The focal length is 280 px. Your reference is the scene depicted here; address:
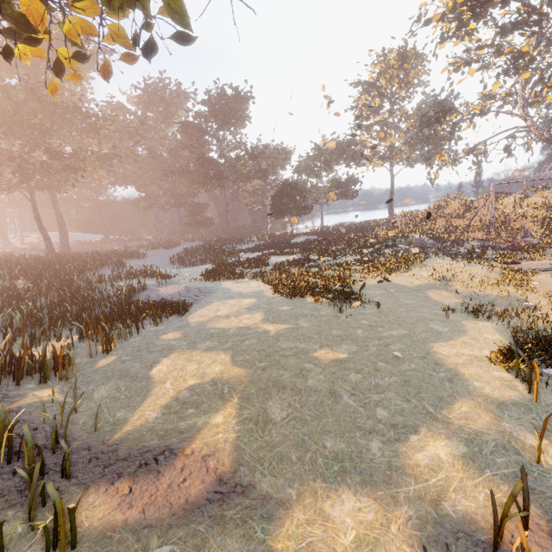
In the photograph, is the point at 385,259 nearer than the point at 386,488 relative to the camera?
No

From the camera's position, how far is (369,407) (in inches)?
255

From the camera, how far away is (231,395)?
7.24 metres

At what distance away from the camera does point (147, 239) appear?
6744 cm

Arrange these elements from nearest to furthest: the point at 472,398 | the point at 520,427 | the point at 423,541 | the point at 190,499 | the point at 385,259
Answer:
the point at 423,541 < the point at 190,499 < the point at 520,427 < the point at 472,398 < the point at 385,259

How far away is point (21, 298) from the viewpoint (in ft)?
51.1

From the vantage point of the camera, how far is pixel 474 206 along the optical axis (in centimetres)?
3759

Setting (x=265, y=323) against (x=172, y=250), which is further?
(x=172, y=250)

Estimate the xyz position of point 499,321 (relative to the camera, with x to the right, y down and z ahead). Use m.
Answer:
(8.41, 1.70, 10.38)

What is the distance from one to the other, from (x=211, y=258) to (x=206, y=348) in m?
21.0

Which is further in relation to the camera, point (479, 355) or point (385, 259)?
point (385, 259)

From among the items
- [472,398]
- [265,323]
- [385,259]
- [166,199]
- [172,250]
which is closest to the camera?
[472,398]

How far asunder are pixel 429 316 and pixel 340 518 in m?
9.04

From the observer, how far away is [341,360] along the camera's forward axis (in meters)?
8.45

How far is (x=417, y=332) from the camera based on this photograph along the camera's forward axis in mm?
9875

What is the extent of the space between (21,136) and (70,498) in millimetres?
40016

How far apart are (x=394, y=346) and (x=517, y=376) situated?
3.06 meters

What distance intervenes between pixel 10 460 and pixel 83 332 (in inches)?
286

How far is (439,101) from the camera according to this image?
55.1 meters

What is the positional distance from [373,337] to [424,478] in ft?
16.9

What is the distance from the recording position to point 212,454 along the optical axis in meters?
5.44

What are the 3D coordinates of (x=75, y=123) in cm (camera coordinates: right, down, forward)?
(-2563, -1946, 3528)

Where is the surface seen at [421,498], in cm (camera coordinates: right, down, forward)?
(234, 360, 445)
